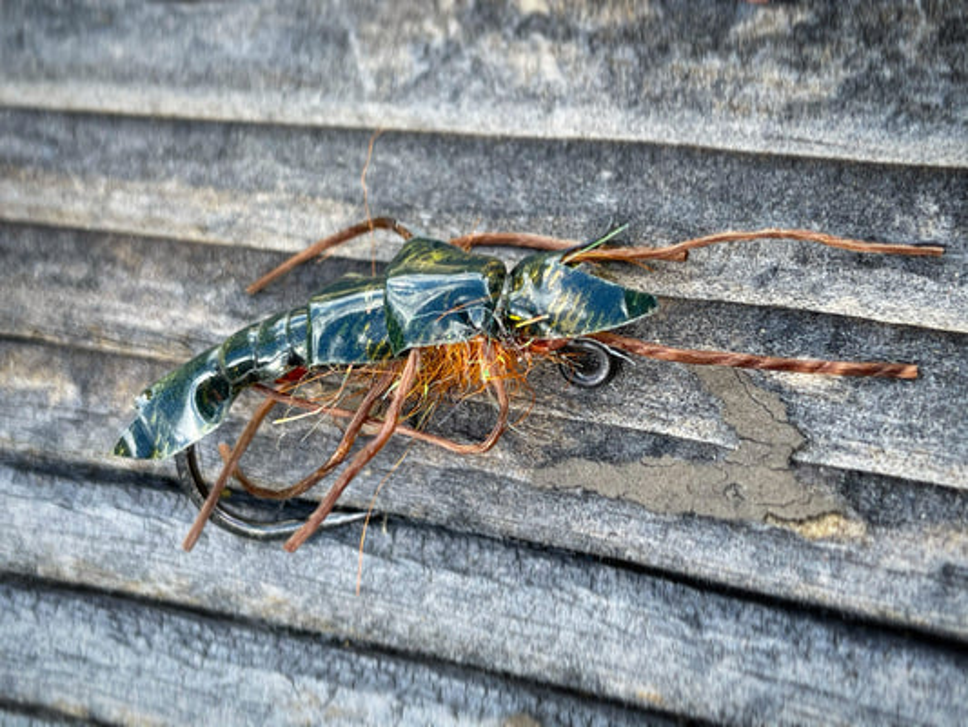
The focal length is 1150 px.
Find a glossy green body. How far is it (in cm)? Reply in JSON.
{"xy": [380, 329], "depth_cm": 6.1}
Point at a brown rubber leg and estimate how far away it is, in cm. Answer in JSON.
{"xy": [750, 235], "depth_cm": 6.0}
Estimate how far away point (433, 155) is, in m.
0.068
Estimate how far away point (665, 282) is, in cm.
6.4
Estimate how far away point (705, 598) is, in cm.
6.5
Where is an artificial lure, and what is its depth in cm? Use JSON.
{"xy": [427, 349], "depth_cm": 6.2}
